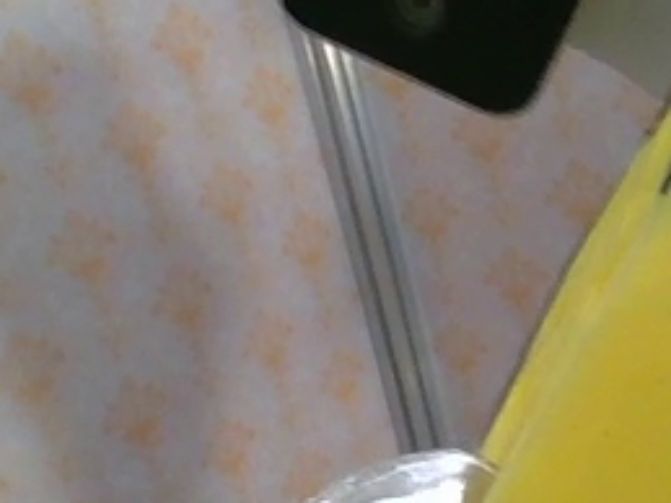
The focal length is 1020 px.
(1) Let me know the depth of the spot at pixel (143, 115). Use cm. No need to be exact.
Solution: 76 centimetres
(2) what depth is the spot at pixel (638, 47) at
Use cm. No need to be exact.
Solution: 15 centimetres
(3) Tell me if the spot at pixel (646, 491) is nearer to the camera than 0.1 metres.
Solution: Yes
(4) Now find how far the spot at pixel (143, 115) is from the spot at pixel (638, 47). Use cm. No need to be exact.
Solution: 64 centimetres
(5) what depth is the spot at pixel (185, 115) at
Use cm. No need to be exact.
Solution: 79 centimetres
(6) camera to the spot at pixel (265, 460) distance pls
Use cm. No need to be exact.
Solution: 82 centimetres
